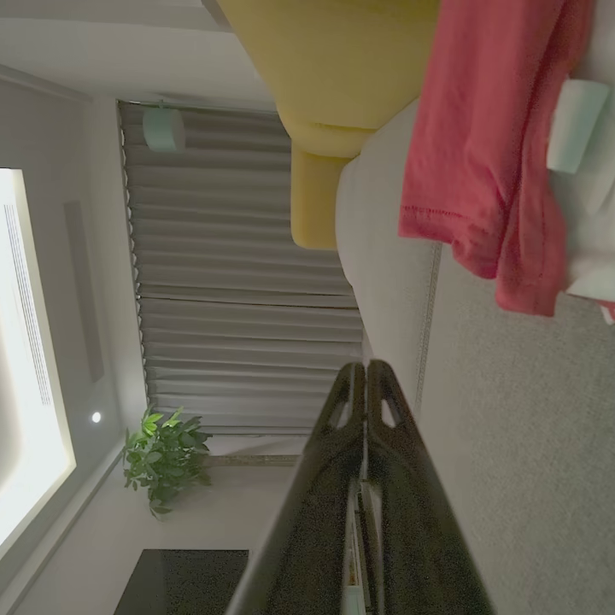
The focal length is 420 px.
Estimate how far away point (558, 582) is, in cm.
18.3
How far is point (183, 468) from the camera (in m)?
3.30
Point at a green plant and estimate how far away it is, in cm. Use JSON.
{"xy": [166, 451], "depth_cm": 322.9}
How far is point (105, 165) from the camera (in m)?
3.24
